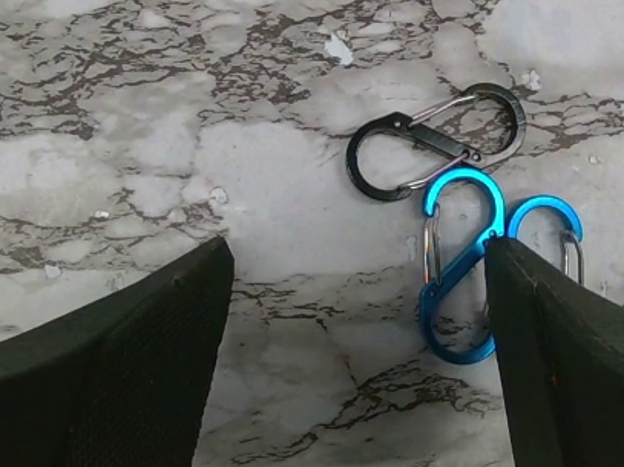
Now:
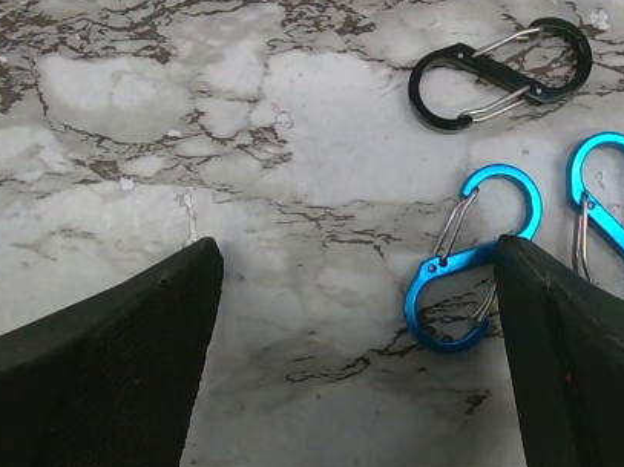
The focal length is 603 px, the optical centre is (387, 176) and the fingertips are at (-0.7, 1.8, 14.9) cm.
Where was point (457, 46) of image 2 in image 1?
[394, 115]
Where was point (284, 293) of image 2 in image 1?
[226, 374]
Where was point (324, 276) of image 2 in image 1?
[266, 354]
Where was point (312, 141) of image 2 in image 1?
[248, 216]
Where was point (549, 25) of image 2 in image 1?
[483, 90]
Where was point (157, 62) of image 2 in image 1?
[79, 138]
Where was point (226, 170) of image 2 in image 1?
[159, 251]
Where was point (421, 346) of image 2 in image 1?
[367, 416]
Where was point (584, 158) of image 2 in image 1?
[520, 220]
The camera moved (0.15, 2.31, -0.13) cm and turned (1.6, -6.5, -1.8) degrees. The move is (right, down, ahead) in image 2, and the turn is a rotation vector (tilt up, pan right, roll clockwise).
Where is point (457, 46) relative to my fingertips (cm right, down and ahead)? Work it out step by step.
Match in image 1: (394, 115)
Lens distortion: small
With the camera's turn undone = (394, 115) rotated by (-1.6, 6.5, 1.8) degrees = (464, 133)
Parallax in y = 133 - 46 = 87 px
Pixels from centre = 133 - 176 = -43 px
Depth = (focal length × move down - pixels from centre × move ahead) / parallax = (603 × 2.31 - (-43) × (-0.13)) / 87 = (1392.93 - 5.59) / 87 = 1387.34 / 87 = 15.9 cm
Right of the camera = (x - centre x) × depth / focal length = (457 - 387) × 15.9 / 603 = 1.8 cm
Down from the camera = (y - centre y) × depth / focal length = (46 - 176) × 15.9 / 603 = -3.4 cm
From the fingertips = (right, down, depth) - fingertips = (1.8, -3.4, 15.9) - (-0.7, 1.8, 14.9) = (2.5, -5.2, 1.0) cm
Would closing now pinch that exact spot? no
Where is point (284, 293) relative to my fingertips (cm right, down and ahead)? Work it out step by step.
Match in image 1: (226, 374)
Lens distortion: small
With the camera's turn undone = (226, 374) rotated by (-1.6, 6.5, 1.8) degrees = (290, 384)
Parallax in y = 384 - 293 = 91 px
Pixels from centre = 384 - 176 = 208 px
Depth = (focal length × move down - pixels from centre × move ahead) / parallax = (603 × 2.31 - 208 × (-0.13)) / 91 = (1392.93 - (-27.04)) / 91 = 1419.97 / 91 = 15.6 cm
Right of the camera = (x - centre x) × depth / focal length = (284 - 387) × 15.6 / 603 = -2.7 cm
Down from the camera = (y - centre y) × depth / focal length = (293 - 176) × 15.6 / 603 = 3.0 cm
From the fingertips = (right, down, depth) - fingertips = (-2.7, 3.0, 15.6) - (-0.7, 1.8, 14.9) = (-2.0, 1.2, 0.7) cm
Would closing now pinch that exact spot? maybe
